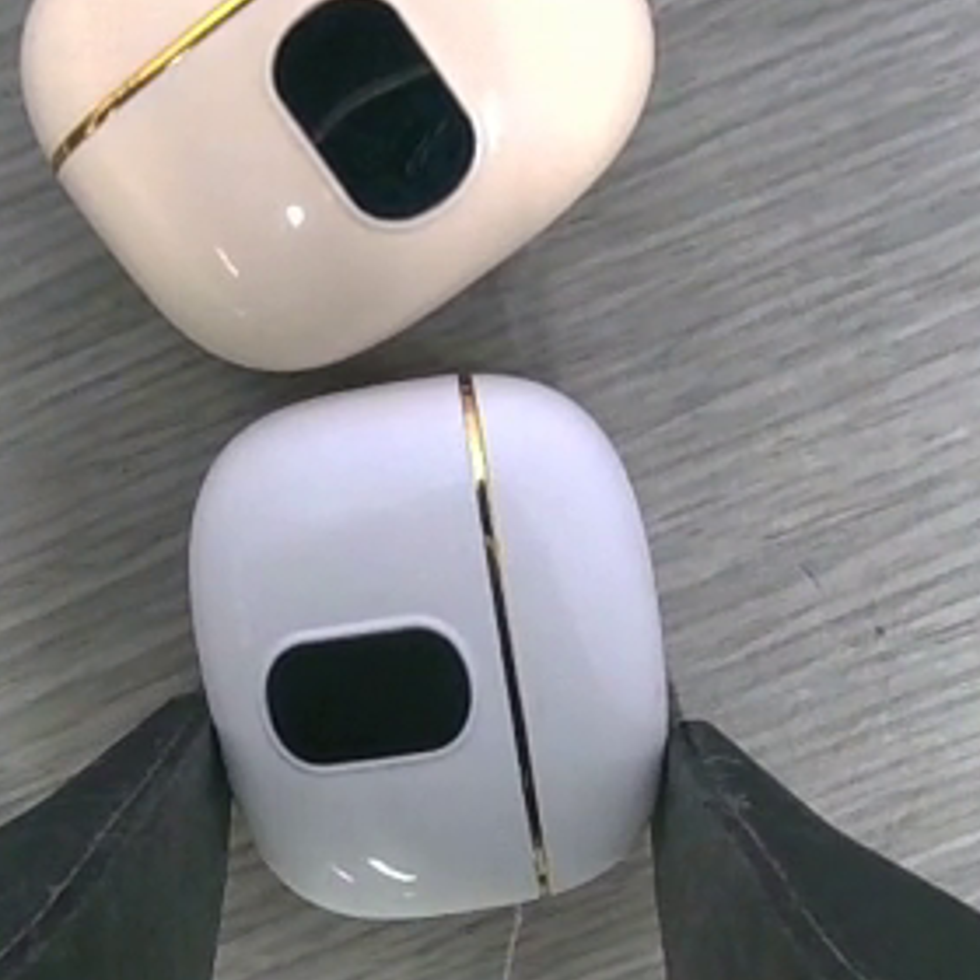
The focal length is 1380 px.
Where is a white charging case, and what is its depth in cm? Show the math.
Pixel: (425, 565)
Edges: (390, 388), (470, 907)
Apparent span = sqrt((470 - 390)**2 + (907 - 388)**2) = 525 px
Physical span ~ 5.1 cm
Depth = focal length * physical span / apparent span = 1380 * 5.1 / 525 = 13.4 cm
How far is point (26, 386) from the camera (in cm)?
14.3
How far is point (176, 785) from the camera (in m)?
0.120
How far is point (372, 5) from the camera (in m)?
0.113
